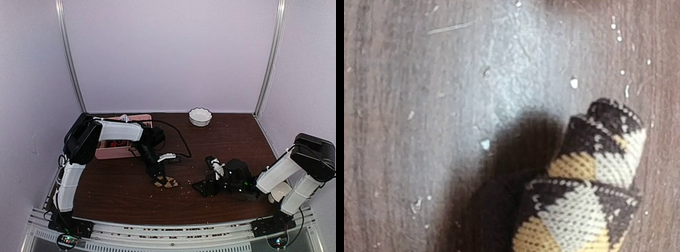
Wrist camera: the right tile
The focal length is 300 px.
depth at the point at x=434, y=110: 9 cm
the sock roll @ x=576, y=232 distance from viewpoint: 7 cm
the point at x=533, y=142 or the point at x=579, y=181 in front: The point at x=579, y=181
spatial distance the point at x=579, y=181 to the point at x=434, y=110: 5 cm
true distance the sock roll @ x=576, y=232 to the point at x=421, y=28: 7 cm
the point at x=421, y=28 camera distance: 8 cm
